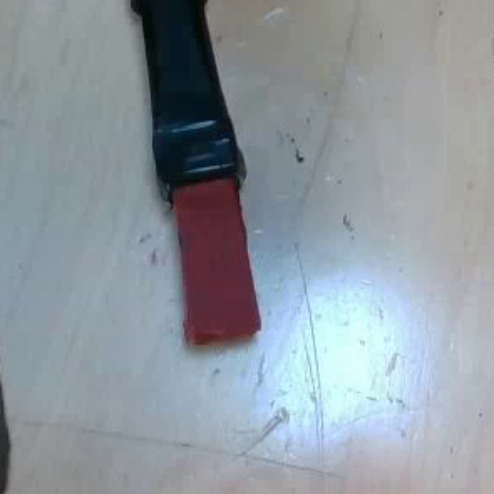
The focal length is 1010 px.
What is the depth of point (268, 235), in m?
0.324
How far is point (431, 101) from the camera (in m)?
0.339
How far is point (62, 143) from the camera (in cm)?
33.1
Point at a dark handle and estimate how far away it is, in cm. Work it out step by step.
Pixel: (196, 148)
Opposite edges: (150, 86), (216, 73)
Apparent size = sqrt((216 - 150)^2 + (86 - 73)^2) = 67 px
True size: about 2.1 cm
Depth = focal length * true size / apparent size = 1010 * 2.1 / 67 = 31.7 cm
